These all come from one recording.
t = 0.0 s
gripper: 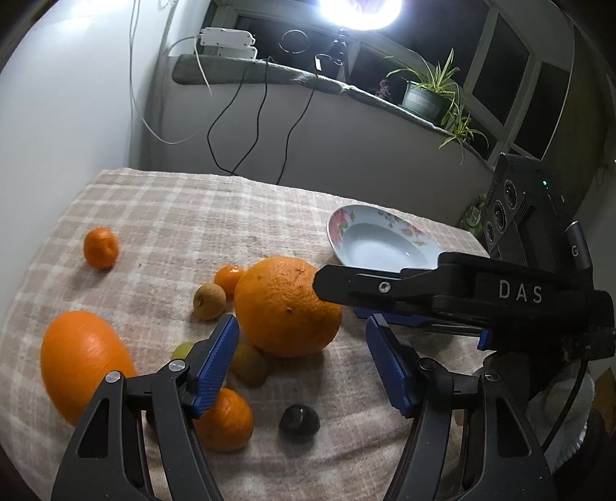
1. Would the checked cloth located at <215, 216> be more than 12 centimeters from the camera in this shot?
yes
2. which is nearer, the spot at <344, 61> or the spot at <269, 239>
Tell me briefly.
Going with the spot at <269, 239>.
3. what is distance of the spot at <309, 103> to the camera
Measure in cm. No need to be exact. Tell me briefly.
About 49 centimeters from the camera.
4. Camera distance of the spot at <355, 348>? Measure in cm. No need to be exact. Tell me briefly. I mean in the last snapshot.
18 centimeters, roughly.
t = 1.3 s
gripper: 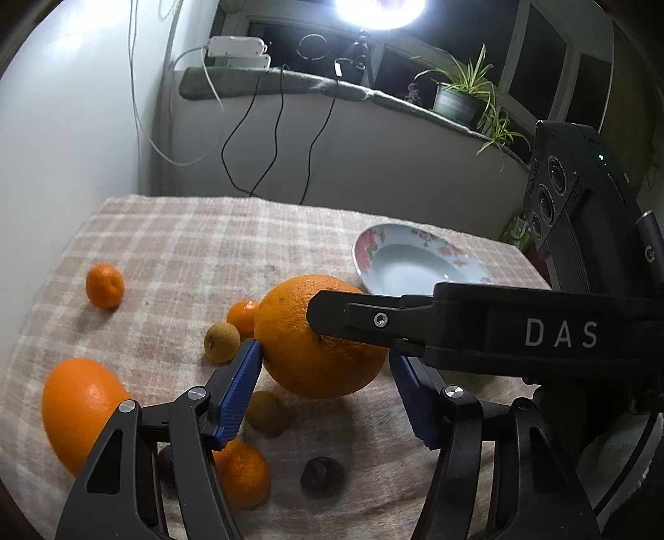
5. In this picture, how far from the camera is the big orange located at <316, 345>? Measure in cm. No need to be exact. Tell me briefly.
Estimated at 11 centimeters.
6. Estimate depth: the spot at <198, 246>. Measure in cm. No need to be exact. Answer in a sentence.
The camera is 24 centimeters from the spot at <198, 246>.
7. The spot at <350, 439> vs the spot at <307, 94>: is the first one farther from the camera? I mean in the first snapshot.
no
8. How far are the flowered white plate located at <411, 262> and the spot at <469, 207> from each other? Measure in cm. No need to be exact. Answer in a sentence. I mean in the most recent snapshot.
My estimate is 63 centimeters.
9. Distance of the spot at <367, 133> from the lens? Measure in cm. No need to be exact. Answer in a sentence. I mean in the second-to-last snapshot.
I'd say 58 centimeters.
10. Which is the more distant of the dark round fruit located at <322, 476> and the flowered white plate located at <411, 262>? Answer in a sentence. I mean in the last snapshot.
The flowered white plate is further.
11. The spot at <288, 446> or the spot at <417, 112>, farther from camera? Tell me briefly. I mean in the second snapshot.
The spot at <417, 112>.
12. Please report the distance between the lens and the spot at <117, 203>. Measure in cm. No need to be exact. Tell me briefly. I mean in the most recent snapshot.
Around 26 centimeters.
